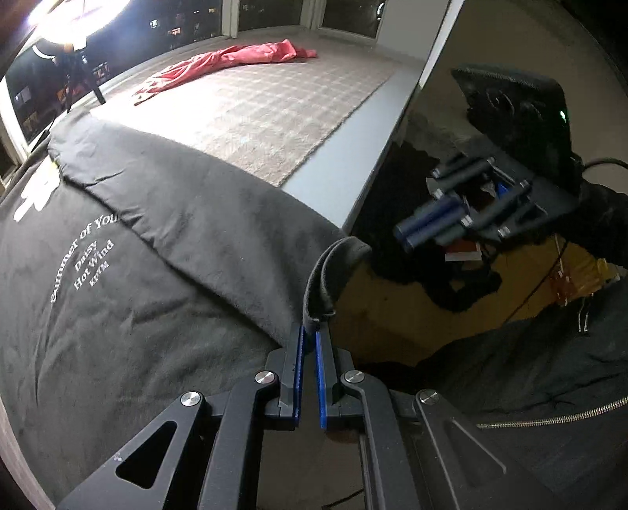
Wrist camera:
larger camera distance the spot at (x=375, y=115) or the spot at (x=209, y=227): The spot at (x=375, y=115)
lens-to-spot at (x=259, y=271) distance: 15.5 centimetres
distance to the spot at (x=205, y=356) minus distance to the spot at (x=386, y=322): -52.1 centimetres
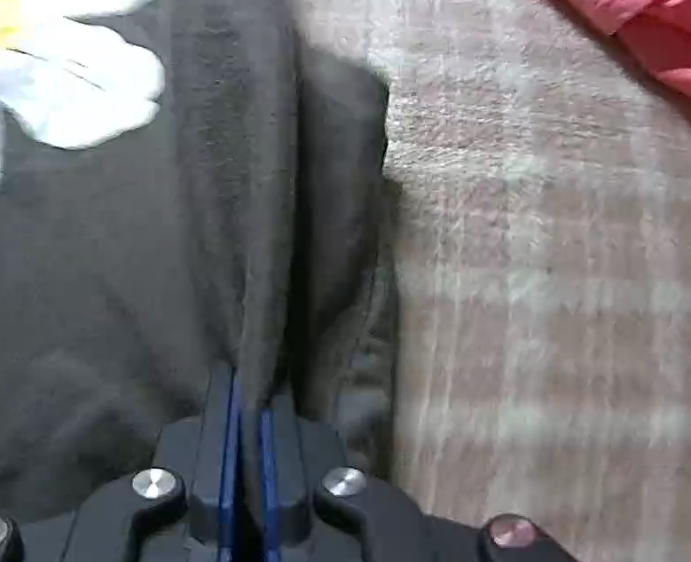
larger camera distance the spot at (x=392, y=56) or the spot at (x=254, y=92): The spot at (x=392, y=56)
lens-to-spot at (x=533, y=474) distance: 13.5 centimetres
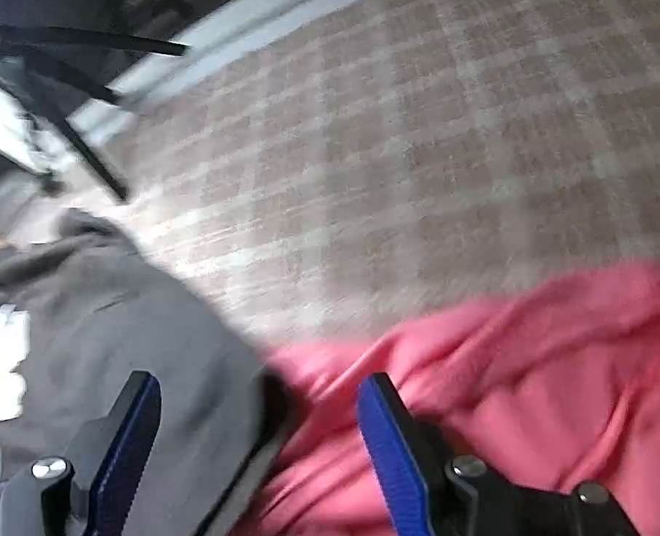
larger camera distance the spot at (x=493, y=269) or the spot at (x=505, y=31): The spot at (x=505, y=31)
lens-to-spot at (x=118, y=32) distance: 37.2 centimetres
